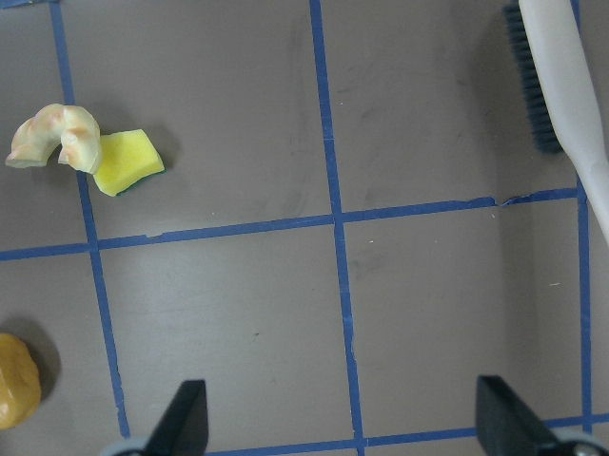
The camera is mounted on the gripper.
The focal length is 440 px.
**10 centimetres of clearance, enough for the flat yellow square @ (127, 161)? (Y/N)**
Y

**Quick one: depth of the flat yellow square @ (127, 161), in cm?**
40.5 centimetres

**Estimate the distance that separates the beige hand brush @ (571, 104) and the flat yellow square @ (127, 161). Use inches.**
15.3 inches

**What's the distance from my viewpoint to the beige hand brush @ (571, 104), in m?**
0.363 metres

